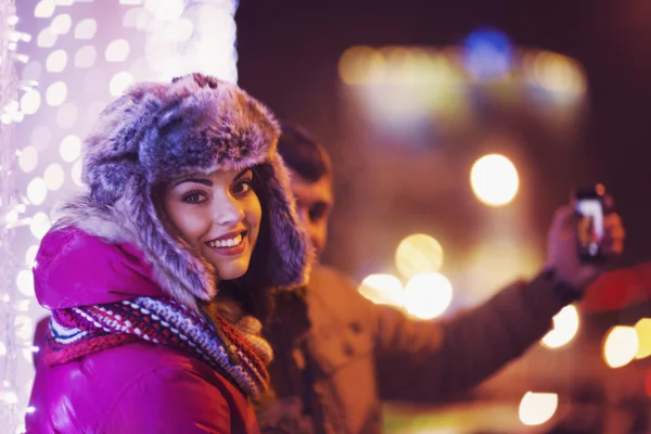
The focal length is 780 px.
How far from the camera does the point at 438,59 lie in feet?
30.9

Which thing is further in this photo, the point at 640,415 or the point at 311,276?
the point at 640,415

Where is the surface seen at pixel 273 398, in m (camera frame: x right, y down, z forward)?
(-0.13, 0.44, 1.91)

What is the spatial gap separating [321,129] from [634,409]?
2.72 metres

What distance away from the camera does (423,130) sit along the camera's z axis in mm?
9219

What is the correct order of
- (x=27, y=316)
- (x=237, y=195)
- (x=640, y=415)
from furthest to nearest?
(x=640, y=415) → (x=27, y=316) → (x=237, y=195)

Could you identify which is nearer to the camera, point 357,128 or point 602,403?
point 602,403

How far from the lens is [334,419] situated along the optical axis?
201 centimetres

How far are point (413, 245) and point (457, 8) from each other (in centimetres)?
418

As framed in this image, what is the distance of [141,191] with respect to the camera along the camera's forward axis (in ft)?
4.40

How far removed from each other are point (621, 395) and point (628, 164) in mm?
2561

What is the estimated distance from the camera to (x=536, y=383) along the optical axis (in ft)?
27.2

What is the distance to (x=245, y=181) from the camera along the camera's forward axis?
58.4 inches

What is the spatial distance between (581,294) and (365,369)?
69 cm

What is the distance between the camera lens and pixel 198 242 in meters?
1.42

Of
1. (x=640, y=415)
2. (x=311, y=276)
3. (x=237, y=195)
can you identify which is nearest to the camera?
(x=237, y=195)

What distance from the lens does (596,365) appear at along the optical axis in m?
7.82

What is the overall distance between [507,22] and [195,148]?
4.38 m

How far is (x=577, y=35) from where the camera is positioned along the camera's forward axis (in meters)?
5.93

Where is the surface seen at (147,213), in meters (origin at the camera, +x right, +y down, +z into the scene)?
(-0.30, -0.01, 1.33)

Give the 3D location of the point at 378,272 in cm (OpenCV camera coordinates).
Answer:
(55, 58, 815)

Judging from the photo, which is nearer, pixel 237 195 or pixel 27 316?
pixel 237 195

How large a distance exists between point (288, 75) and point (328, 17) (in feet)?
1.51
